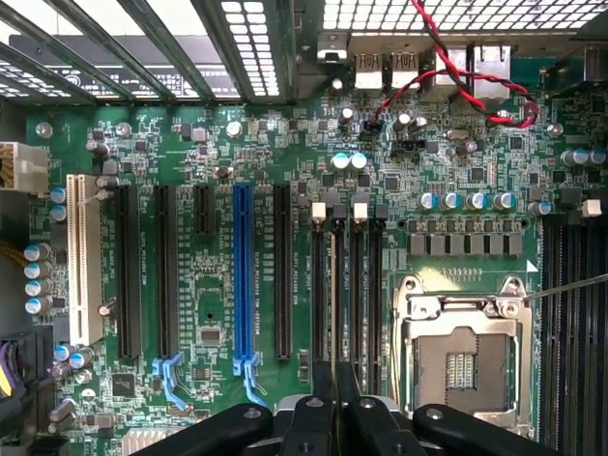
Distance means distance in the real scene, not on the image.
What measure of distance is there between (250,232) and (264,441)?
0.117 m

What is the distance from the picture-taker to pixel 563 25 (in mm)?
161

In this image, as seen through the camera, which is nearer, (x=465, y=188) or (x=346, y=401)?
(x=346, y=401)

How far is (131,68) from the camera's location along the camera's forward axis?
15.6 centimetres

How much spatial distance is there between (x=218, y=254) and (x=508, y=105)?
0.574ft

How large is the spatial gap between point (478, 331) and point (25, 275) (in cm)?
24.5

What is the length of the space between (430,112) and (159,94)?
14.0cm

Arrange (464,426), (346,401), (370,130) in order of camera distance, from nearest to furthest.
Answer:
(464,426) < (346,401) < (370,130)

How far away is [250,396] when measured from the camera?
0.190 meters

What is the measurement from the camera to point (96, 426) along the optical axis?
0.205 meters

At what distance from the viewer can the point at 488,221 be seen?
0.203 metres

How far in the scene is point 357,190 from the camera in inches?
8.03

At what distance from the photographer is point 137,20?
0.387ft

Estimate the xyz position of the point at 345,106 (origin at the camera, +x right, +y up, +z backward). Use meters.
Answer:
(0.022, 0.065, -0.202)

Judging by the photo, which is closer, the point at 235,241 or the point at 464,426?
the point at 464,426

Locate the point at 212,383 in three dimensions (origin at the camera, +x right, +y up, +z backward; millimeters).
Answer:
(-50, -84, -206)

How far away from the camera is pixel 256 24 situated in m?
0.119

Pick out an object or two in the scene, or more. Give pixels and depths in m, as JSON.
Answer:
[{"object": "CPU socket", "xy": [466, 357], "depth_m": 0.204}]
